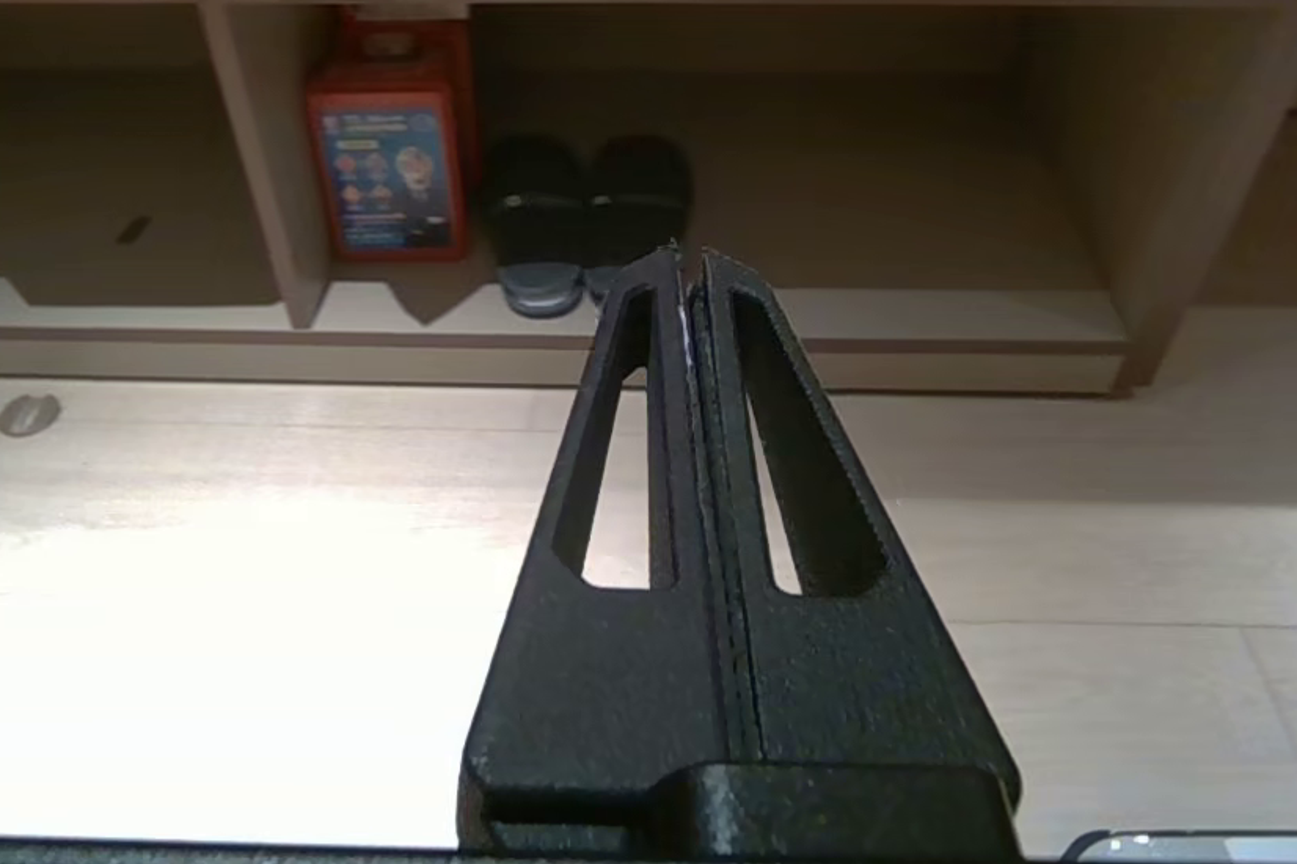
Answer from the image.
1. Please tell me how long the orange box at (382,102) is.
20.0 centimeters
2. Quick one: depth of the orange box at (382,102)?
94.1 centimeters
3. Would a 21 centimeters slot accommodate the orange box at (382,102) widthwise?
yes
